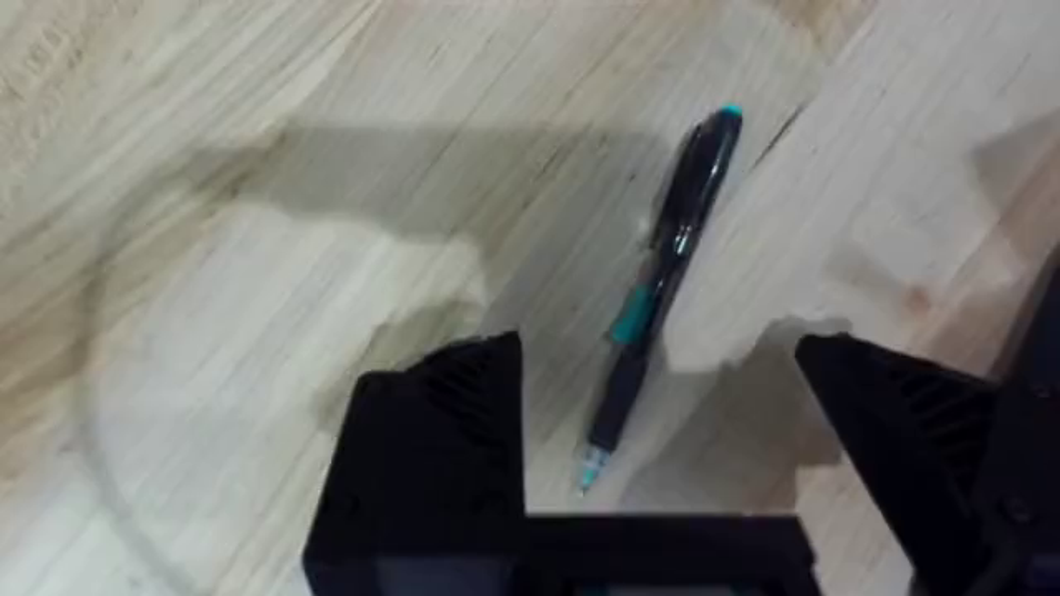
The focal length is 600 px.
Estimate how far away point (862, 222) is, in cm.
22.8
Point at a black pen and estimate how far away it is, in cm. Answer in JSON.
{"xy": [708, 149], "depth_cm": 21.0}
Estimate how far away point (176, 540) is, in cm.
20.7
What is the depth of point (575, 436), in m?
0.220
